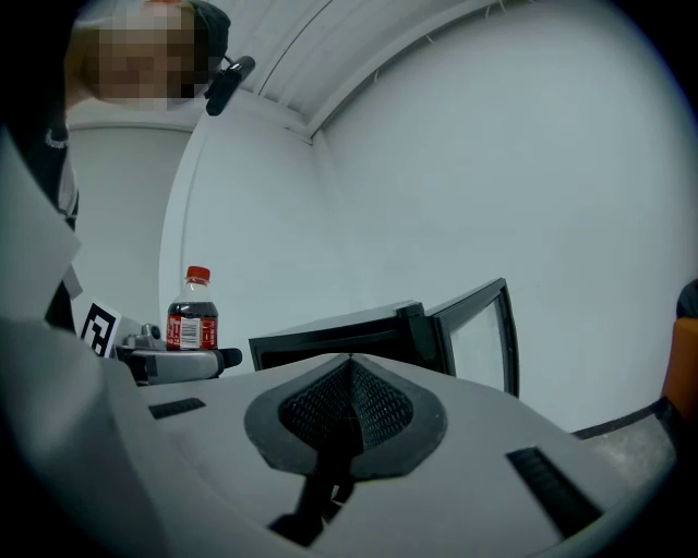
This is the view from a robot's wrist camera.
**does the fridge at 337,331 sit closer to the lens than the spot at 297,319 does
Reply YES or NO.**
YES.

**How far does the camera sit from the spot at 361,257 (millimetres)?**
1067 millimetres.

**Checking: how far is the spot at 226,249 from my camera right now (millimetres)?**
676 millimetres.

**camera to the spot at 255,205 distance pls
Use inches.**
32.9 inches.

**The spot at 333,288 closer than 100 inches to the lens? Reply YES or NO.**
YES.

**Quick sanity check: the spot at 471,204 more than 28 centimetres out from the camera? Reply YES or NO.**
YES.

